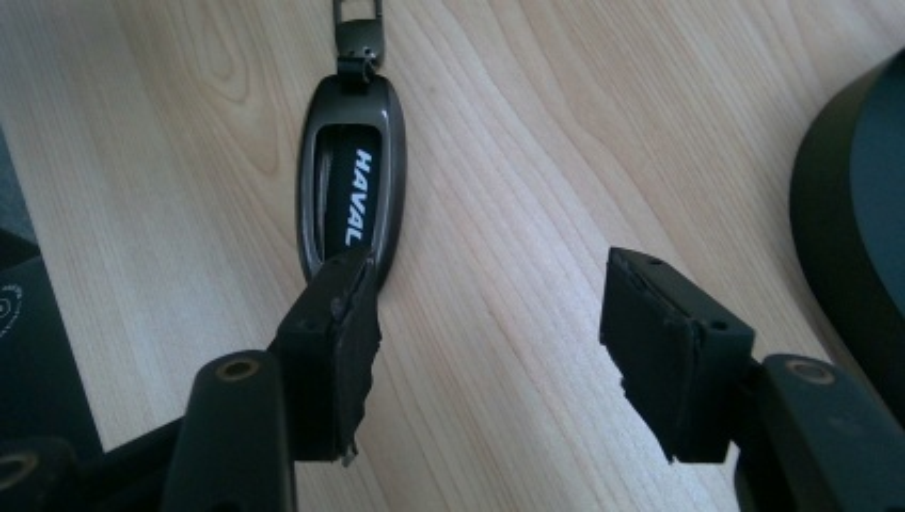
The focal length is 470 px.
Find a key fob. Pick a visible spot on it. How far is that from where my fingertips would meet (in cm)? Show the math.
Where the fingertips would meet: pixel (488, 282), depth ≈ 11.2 cm
Key fob: pixel (351, 193), depth ≈ 17.6 cm
Ahead = object depth − fingertip depth = 17.6 − 11.2 = 6.4 cm
Right of the fingertips ≈ -4.7 cm
Down from the fingertips ≈ -3.0 cm
Straight-line distance = √(ahead² + right² + down²) = √(6.4² + (-4.7)² + (-3.0)²) = 8.5 cm
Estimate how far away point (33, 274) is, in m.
0.26
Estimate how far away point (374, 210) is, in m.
0.17
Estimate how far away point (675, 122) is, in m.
0.19
